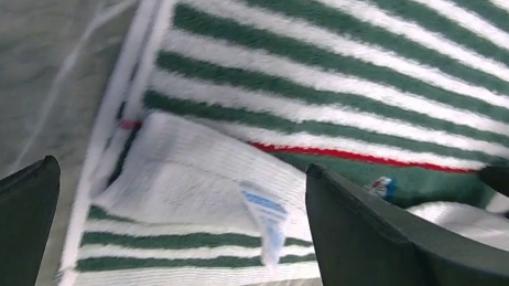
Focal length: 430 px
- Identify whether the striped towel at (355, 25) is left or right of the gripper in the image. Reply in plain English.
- Relative to my fingers, the striped towel at (355, 25) is on my right.
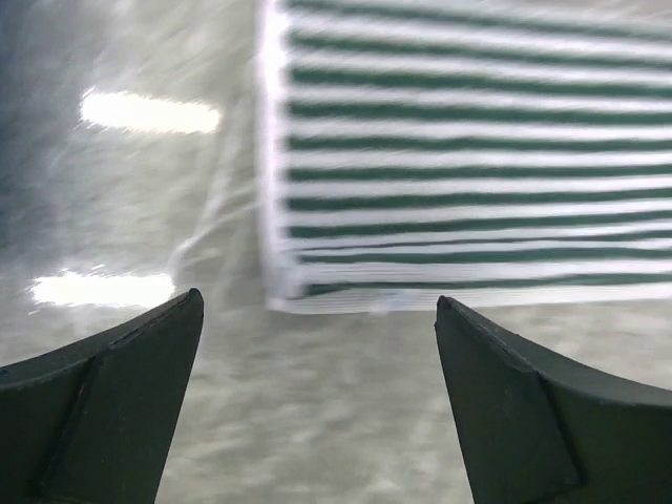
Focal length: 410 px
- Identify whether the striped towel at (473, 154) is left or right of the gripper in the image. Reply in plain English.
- Relative to my fingers, the striped towel at (473, 154) is on my right.
